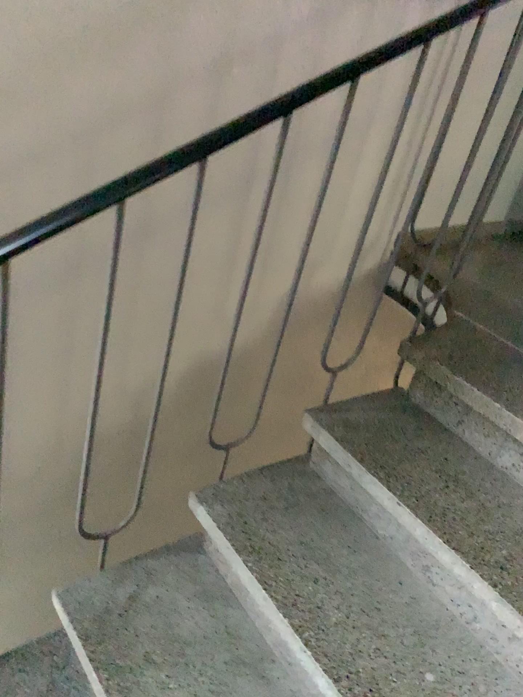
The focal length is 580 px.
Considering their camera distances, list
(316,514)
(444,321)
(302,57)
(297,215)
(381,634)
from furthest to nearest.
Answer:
(444,321) > (297,215) > (302,57) > (316,514) > (381,634)

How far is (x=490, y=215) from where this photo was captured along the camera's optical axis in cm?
219

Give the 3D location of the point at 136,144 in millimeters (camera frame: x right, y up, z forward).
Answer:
(-274, 433, 1269)

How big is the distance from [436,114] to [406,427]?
49.0 inches

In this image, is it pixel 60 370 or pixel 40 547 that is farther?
pixel 40 547

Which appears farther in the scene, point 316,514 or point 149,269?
point 149,269

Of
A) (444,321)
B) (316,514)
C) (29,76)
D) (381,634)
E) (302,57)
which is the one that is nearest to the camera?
(29,76)

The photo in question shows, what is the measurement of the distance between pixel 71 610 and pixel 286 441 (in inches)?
49.5

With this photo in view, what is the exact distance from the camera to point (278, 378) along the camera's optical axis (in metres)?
2.25

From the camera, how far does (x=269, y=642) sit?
3.98 ft

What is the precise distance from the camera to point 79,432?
5.25ft

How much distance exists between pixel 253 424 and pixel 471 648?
2.28ft

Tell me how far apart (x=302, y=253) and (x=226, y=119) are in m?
0.40

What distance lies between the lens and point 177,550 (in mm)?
1420

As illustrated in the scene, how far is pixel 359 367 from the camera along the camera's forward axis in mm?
2639

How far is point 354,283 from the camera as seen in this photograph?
219 cm

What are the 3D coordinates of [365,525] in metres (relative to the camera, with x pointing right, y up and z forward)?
(0.25, -0.44, 1.38)

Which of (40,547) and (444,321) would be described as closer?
(40,547)

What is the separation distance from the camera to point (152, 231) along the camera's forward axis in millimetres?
1466

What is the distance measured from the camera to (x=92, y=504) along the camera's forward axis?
68.5 inches

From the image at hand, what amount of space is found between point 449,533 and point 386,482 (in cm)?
17

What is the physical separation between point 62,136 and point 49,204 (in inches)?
5.5

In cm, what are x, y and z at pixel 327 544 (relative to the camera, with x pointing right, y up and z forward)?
(15, -46, 131)
